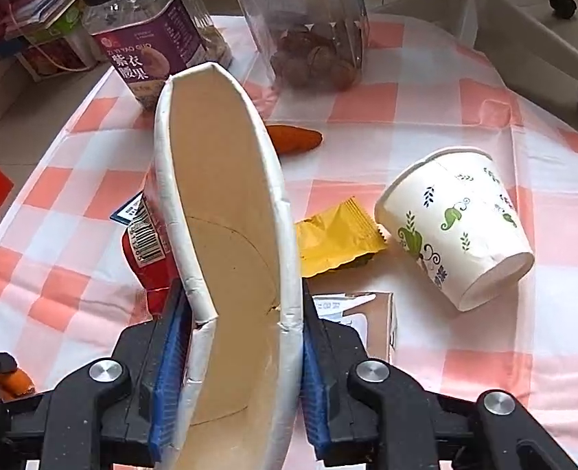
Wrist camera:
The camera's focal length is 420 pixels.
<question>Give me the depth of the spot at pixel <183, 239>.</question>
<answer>About 4.0 in.</answer>
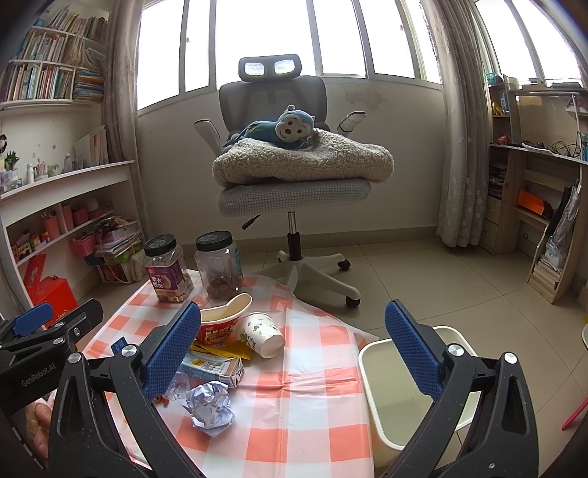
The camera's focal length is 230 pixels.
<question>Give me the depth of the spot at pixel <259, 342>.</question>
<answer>About 13.9 in.</answer>
